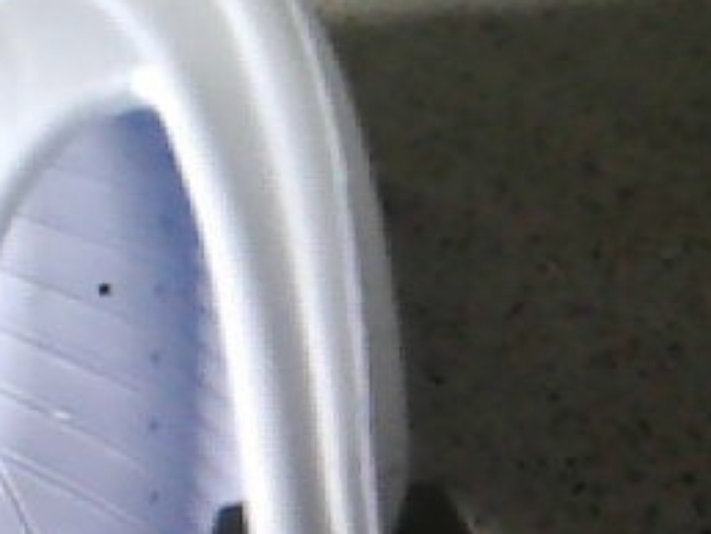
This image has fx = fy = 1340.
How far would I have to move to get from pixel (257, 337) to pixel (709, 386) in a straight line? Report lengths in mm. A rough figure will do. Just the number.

123

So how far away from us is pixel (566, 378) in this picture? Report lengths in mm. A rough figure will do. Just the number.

229

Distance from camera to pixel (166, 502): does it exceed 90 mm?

yes

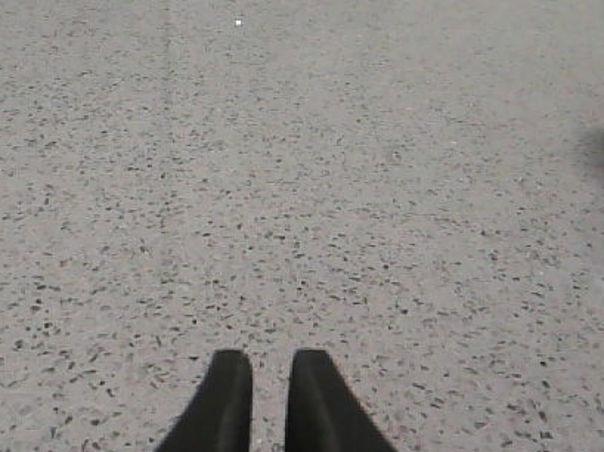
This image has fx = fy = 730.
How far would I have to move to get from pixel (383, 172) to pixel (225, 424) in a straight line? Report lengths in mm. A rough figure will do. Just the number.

214

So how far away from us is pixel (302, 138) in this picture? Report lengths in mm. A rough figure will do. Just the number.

311

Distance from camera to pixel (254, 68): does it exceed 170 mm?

yes

